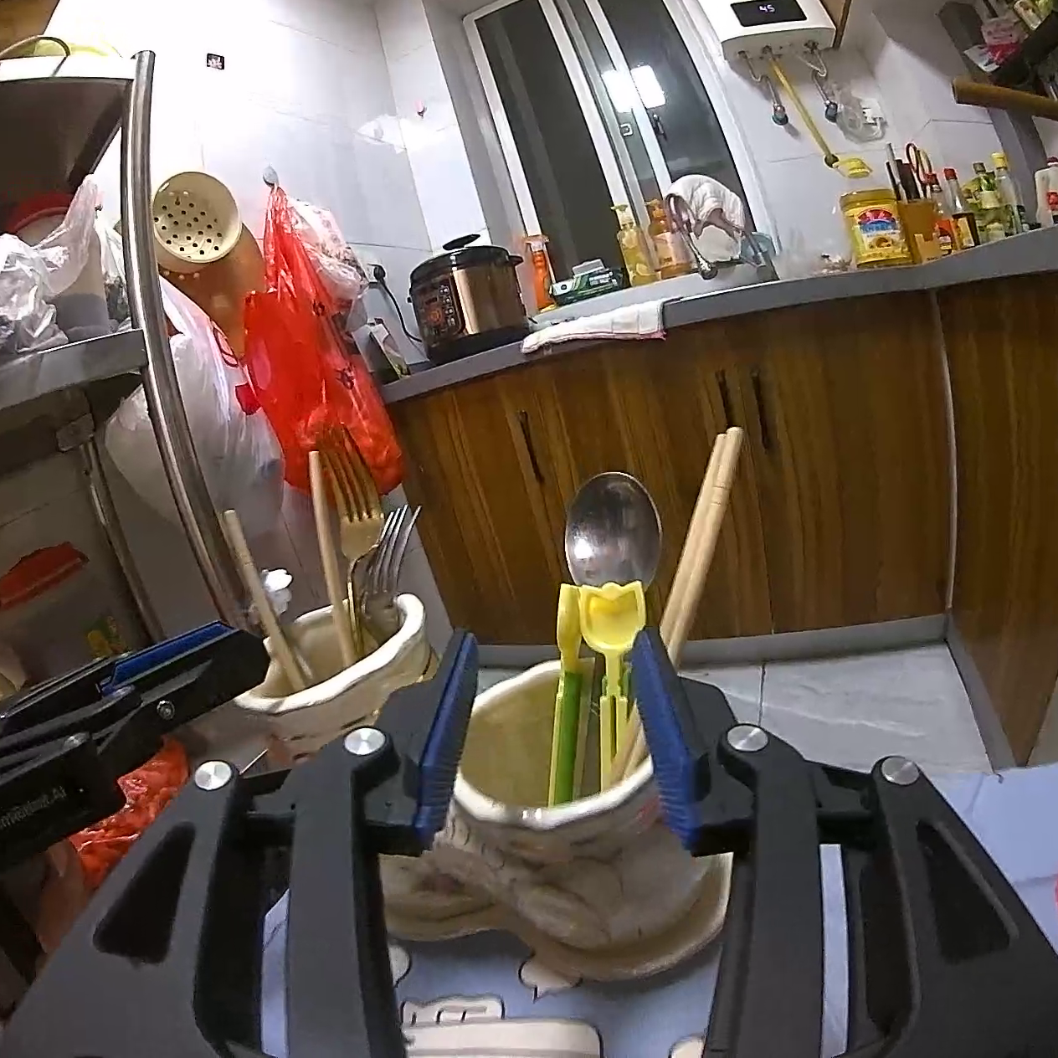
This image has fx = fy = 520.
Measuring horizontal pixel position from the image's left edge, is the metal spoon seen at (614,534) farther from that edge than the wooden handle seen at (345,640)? yes
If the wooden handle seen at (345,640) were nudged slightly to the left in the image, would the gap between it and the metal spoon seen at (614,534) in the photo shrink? no
